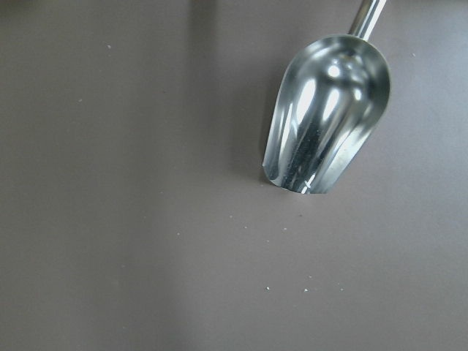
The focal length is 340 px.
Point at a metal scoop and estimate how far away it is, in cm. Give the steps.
Location: (332, 100)
Endpoints: (305, 193), (356, 16)
Span in the image = √((356 − 305)² + (193 − 16)²) = 184 px
Physical span ≈ 16.3 cm
Depth = focal length × physical span ÷ span in the image = 340 × 16.3 ÷ 184 = 30.1 cm
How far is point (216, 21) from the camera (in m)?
0.324
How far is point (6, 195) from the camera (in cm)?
31.7
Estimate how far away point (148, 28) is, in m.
0.319
